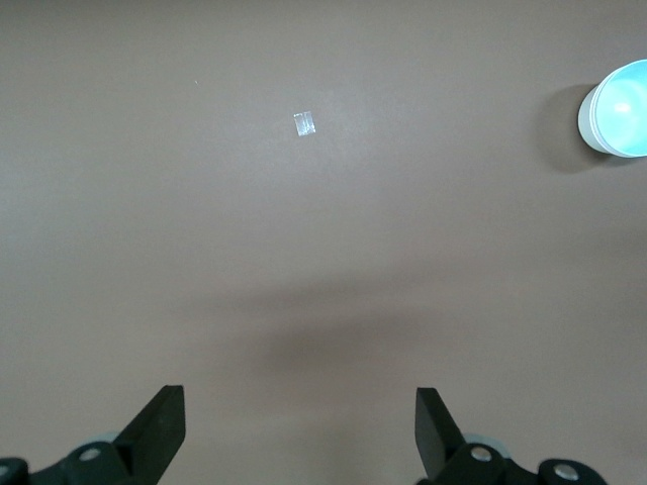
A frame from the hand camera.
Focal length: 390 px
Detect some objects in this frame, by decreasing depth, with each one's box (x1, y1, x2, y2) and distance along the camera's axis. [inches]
1. clear tape piece: [294, 111, 315, 136]; 21.7 in
2. light blue cup: [578, 60, 647, 158]; 21.4 in

